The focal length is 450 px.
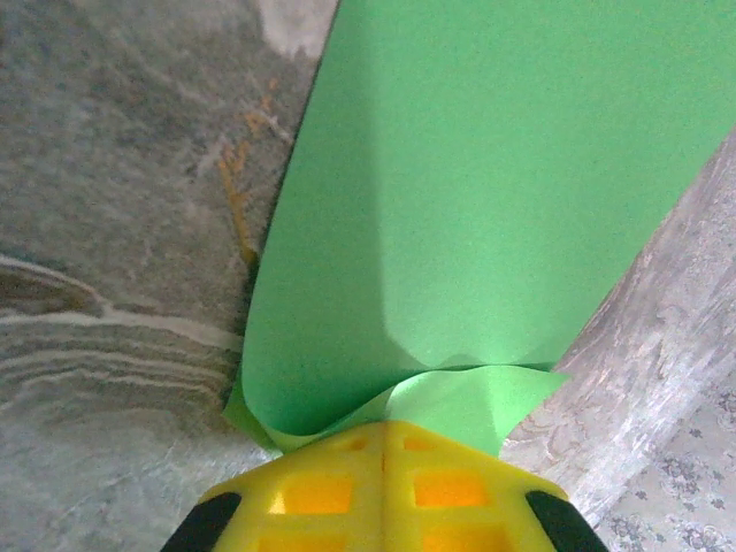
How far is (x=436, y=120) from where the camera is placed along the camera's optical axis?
0.056 metres

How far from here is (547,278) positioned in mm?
97

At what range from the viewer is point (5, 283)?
3.9cm

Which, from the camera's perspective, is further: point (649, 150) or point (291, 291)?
point (649, 150)

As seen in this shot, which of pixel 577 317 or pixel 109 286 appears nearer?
pixel 109 286

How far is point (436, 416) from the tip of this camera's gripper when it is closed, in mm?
17

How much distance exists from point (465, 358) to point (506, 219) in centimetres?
3.3

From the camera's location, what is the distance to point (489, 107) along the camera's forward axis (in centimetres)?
6.0

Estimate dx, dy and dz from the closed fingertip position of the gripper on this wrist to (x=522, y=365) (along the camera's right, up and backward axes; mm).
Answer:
(37, 12, -22)

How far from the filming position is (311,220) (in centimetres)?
5.4

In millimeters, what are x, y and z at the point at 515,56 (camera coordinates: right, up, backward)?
(18, 28, -58)

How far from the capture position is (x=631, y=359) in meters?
0.194

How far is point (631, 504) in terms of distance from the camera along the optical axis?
0.618 metres

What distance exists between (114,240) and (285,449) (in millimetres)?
47

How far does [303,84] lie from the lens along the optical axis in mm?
45

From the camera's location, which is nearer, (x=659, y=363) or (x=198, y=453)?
(x=198, y=453)

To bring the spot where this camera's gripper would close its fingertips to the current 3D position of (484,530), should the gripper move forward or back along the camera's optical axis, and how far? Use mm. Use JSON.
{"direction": "back", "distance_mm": 36}

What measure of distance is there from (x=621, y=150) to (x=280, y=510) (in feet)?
0.283

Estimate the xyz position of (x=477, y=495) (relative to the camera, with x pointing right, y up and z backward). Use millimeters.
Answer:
(16, -33, -68)

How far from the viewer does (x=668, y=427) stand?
456mm

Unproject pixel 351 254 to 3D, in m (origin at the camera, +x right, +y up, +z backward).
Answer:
(-0.003, 0.003, -0.060)

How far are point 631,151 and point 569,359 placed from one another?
0.075 metres

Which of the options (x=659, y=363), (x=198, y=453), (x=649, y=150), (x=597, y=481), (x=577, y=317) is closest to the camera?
(x=198, y=453)

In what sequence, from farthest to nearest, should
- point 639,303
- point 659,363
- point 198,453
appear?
point 659,363 → point 639,303 → point 198,453

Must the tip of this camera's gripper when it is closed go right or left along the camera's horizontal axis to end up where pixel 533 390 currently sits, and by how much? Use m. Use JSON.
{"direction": "right", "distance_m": 0.043}

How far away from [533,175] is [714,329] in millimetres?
291

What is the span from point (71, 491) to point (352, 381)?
41 millimetres
